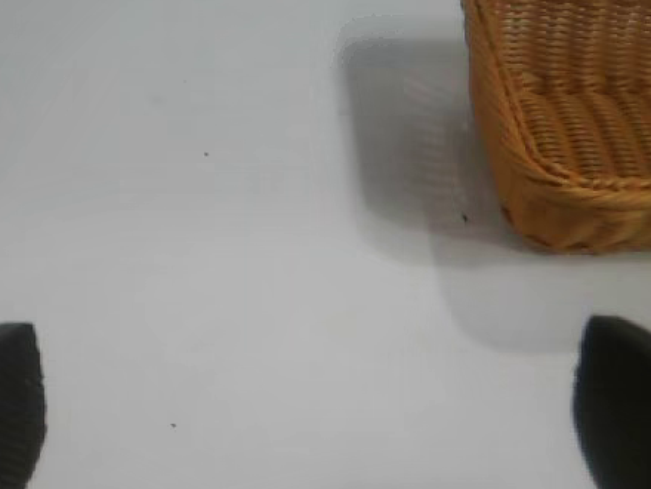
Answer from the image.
Could you check which is nearer to the camera, the surface at [417, 120] or the surface at [364, 283]? surface at [364, 283]
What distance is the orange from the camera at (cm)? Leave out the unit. not found
How far into the scene is the basket, counting from the camera (cm)? Leave out the unit. 38.1
